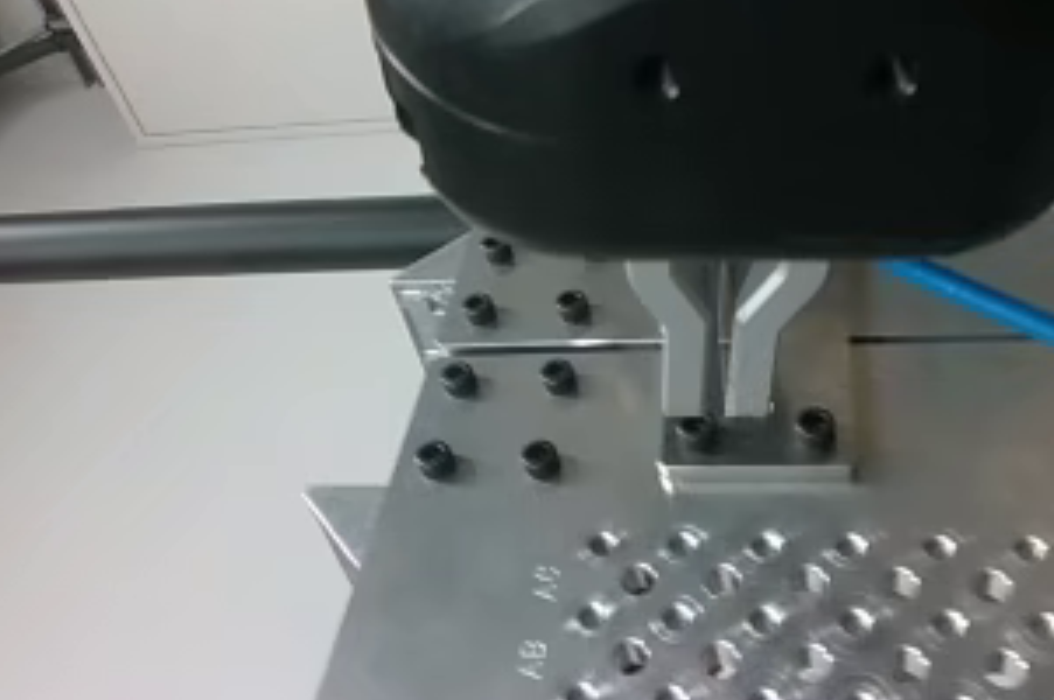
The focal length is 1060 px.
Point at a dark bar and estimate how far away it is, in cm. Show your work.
Pixel: (148, 239)
Edges: (172, 209), (175, 275)
Size in pixels = sqrt((175 - 172)^2 + (275 - 209)^2) = 66 px
Physical size ≈ 2.8 cm
Distance from the camera = focal length * physical size / size in pixels = 1060 * 2.8 / 66 = 45.0 cm
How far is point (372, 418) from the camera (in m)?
1.29
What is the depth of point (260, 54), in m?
1.63
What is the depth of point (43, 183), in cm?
175.2
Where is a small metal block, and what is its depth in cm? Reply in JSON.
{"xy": [754, 467], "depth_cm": 26.8}
